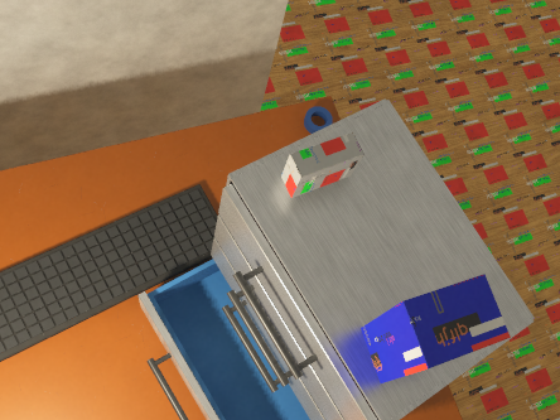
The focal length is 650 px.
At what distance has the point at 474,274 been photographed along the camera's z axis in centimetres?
78.5

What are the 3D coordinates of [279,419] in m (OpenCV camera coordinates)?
(0.000, 0.349, 1.079)

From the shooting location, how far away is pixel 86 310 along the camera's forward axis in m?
1.089

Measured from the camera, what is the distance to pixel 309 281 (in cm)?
75.1

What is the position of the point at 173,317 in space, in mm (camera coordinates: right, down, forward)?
(-176, 180, 1112)

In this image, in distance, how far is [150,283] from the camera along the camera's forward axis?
3.679 feet

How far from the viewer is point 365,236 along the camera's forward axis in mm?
780

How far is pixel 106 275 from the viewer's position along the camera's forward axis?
43.80 inches

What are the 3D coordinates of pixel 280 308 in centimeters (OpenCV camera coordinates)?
(0.2, 12.4, 81.8)

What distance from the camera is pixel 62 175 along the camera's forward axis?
1.177 meters

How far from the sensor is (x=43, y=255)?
3.650 feet

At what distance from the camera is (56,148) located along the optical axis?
1.720m
